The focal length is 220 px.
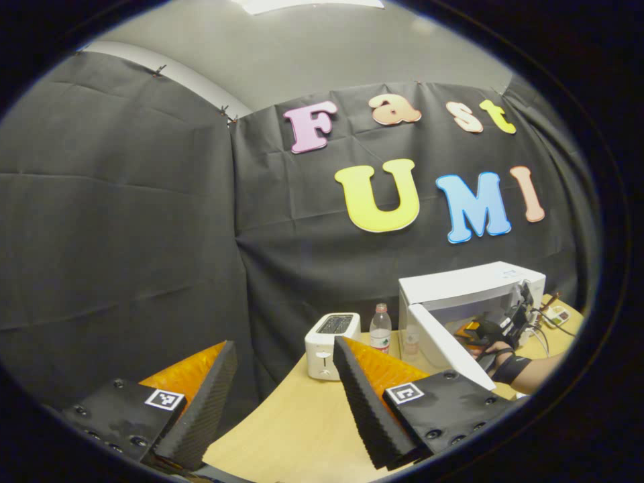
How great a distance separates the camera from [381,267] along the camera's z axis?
0.844 metres

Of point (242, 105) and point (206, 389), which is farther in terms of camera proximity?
point (242, 105)

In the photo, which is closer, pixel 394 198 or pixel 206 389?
pixel 206 389

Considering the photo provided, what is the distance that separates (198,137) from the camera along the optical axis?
769 millimetres

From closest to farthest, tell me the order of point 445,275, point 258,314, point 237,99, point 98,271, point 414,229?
1. point 98,271
2. point 445,275
3. point 414,229
4. point 258,314
5. point 237,99

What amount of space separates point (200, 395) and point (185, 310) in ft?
2.212

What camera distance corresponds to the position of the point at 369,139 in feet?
2.934

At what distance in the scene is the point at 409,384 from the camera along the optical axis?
0.070 metres

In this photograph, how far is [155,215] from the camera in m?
0.538

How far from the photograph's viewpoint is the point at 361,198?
2.842ft

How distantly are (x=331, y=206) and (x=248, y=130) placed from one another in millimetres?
740

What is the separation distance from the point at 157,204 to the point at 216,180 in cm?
35.2

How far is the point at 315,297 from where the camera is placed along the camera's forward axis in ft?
2.918

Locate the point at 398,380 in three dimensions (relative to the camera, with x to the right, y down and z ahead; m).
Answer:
(0.043, 0.076, 0.081)

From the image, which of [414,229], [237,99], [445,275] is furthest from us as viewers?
[237,99]

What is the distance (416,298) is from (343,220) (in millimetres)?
484

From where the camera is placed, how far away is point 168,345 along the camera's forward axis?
0.467 m

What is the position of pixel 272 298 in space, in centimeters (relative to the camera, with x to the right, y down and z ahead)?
(-22.3, 30.1, 93.3)

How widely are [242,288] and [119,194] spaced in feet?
2.191

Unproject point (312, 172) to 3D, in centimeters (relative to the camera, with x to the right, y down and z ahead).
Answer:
(-3.4, -35.9, 93.3)

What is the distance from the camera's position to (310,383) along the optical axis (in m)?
0.511

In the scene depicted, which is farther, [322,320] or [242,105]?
[242,105]

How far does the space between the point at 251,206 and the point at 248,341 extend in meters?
0.712
